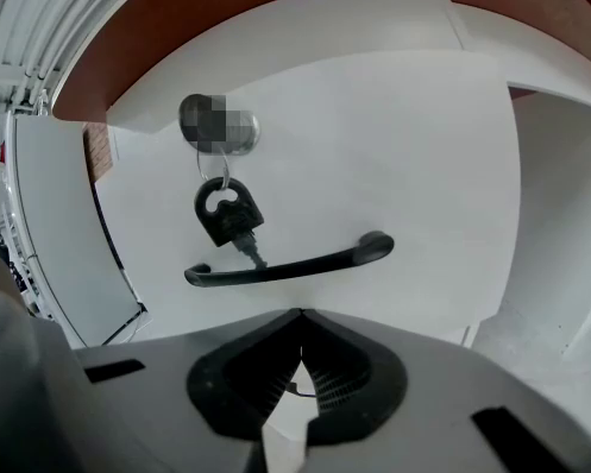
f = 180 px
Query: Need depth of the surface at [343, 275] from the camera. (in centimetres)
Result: 11.1 cm
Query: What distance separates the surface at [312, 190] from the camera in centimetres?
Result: 10.3 cm
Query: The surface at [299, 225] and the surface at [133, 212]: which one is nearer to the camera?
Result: the surface at [299, 225]
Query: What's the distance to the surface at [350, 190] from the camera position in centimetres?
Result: 9.8 cm
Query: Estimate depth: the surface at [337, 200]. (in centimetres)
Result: 10.1 cm
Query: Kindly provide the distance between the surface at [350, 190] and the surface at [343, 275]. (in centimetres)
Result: 5.3 cm
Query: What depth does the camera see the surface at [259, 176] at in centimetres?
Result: 10.6 cm
